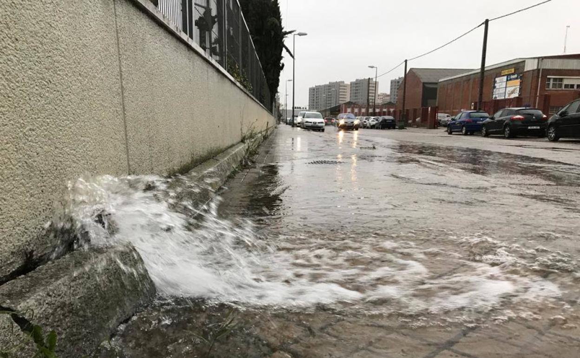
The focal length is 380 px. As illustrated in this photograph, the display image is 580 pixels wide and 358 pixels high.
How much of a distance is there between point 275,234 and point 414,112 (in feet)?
179

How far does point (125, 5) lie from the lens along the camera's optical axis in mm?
2652

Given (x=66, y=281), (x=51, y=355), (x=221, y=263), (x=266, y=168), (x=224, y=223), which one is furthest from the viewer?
(x=266, y=168)

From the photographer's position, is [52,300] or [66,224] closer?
[52,300]

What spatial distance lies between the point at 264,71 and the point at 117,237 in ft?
84.5

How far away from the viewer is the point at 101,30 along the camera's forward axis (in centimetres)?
229

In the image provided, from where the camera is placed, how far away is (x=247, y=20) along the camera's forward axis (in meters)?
23.7

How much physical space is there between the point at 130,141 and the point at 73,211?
941 millimetres

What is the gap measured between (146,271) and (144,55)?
182 cm

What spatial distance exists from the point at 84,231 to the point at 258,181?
3.95 metres

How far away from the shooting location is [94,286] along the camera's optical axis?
157 centimetres

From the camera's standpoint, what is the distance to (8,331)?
1186 millimetres

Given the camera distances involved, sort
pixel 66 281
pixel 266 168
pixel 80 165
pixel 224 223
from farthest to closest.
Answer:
pixel 266 168 > pixel 224 223 > pixel 80 165 > pixel 66 281

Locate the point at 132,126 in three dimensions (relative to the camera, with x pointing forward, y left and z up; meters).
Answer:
(2.81, 1.16, 0.39)

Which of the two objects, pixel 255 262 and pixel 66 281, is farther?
pixel 255 262

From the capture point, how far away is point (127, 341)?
1563 mm

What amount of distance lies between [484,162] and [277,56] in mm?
20651

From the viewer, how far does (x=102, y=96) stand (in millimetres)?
2305

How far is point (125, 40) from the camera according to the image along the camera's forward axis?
266 cm

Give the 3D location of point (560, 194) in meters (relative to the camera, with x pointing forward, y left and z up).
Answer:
(4.80, -3.41, -0.19)

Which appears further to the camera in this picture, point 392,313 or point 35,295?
point 392,313

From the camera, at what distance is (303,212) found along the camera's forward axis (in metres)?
3.83

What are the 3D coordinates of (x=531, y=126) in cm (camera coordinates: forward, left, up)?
(1884, -1193, 261)
